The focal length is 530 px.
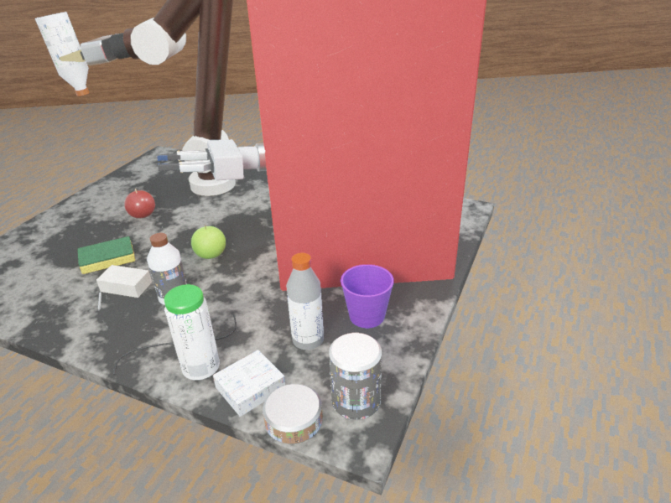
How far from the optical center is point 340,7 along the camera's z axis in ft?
2.48

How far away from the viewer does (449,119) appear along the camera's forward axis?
2.824 ft

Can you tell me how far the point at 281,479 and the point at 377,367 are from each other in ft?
2.67

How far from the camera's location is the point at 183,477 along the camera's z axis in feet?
4.61

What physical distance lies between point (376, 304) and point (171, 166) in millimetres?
511

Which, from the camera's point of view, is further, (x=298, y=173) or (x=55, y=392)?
(x=55, y=392)

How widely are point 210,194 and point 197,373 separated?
632 mm

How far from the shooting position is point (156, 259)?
95.6 centimetres

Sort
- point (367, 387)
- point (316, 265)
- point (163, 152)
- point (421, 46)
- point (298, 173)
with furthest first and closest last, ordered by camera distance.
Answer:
point (163, 152) > point (316, 265) > point (298, 173) > point (421, 46) > point (367, 387)

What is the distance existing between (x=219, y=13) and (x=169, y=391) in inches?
30.83

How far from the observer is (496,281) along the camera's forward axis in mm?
2047

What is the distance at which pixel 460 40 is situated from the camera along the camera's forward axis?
79.2 centimetres

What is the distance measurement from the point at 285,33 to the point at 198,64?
20.02 inches

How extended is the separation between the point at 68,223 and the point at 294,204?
0.67 m

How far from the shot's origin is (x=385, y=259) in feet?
3.31

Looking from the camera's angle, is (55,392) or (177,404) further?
(55,392)

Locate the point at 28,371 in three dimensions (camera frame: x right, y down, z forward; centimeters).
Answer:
(-100.3, 39.4, 173.6)

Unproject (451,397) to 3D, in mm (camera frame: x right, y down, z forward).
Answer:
(348, 439, 1591)

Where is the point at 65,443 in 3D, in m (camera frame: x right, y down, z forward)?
(-0.767, 0.543, 1.505)

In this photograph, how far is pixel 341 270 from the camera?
3.337 ft

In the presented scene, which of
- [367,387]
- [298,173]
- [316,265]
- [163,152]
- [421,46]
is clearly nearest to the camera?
[367,387]

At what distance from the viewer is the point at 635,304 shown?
190.8 centimetres

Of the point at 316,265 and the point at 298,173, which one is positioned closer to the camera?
the point at 298,173
